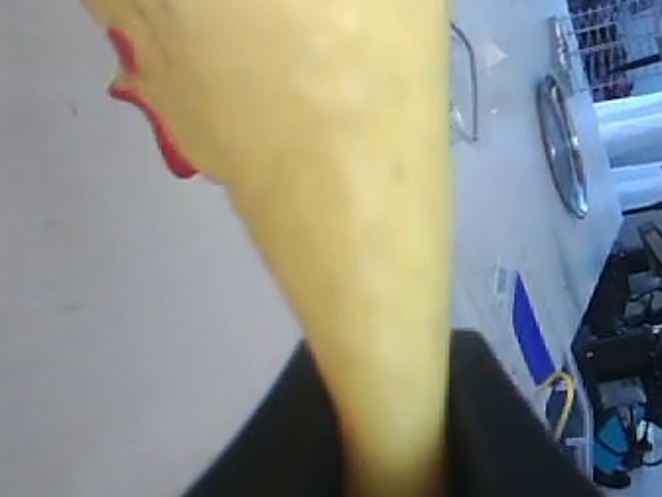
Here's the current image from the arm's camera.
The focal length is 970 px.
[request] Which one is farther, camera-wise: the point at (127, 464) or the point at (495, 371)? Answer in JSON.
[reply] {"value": "point at (127, 464)"}
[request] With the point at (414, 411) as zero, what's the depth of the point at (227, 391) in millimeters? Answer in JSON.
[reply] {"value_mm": 495}
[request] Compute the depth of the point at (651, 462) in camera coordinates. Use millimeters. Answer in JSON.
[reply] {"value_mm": 1526}
